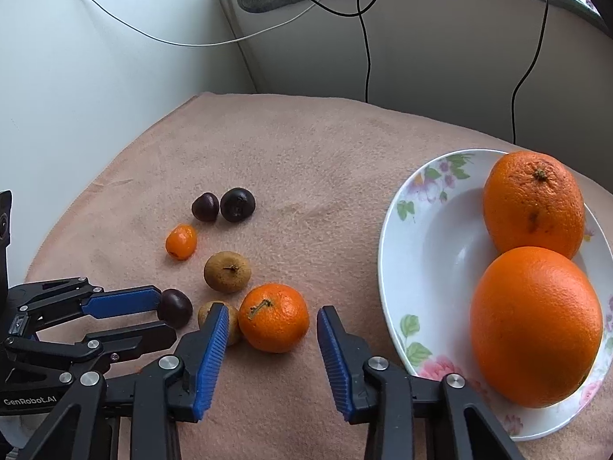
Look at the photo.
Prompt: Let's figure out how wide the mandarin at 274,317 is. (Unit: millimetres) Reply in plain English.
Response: To fit around the mandarin at 274,317, the fingers should spread 37 millimetres.

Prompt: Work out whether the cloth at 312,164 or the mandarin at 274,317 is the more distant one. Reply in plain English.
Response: In terms of distance to the camera, between the cloth at 312,164 and the mandarin at 274,317 the larger belongs to the cloth.

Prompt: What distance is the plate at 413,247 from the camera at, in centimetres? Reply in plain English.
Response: Seen from the camera, the plate at 413,247 lies at a depth of 13.1 centimetres.

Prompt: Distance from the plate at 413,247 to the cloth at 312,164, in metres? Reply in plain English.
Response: The vector from the cloth at 312,164 to the plate at 413,247 has a length of 0.122 metres.

